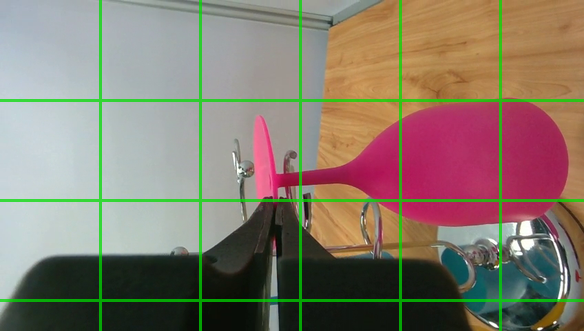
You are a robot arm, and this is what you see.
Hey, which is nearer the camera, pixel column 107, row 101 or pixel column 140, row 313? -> Pixel column 140, row 313.
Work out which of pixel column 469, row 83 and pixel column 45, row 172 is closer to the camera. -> Pixel column 469, row 83.
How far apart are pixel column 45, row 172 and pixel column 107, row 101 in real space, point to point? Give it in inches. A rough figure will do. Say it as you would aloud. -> Nine inches.
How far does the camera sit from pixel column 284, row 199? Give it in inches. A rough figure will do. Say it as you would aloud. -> Five inches.
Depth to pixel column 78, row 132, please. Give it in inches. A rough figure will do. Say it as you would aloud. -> Twenty-eight inches.
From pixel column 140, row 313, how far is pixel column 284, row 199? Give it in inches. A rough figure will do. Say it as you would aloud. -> Four inches.
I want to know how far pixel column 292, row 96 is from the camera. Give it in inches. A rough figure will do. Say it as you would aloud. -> Thirty-two inches.
